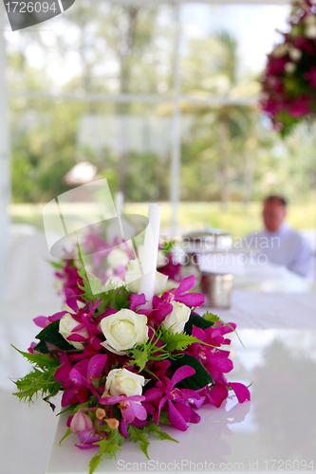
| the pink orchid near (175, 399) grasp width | 66 millimetres. |
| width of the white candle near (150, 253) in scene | 19 millimetres. |
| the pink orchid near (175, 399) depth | 896 millimetres. |
